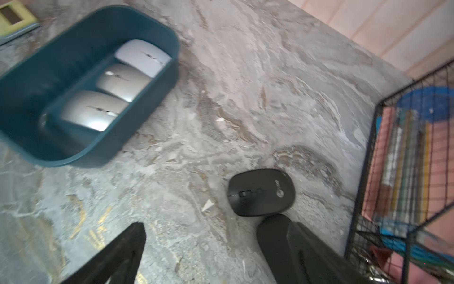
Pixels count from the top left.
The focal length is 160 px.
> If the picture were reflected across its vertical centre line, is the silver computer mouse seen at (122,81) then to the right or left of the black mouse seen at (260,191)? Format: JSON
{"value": "right"}
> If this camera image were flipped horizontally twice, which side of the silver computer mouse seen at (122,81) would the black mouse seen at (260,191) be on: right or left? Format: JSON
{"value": "right"}
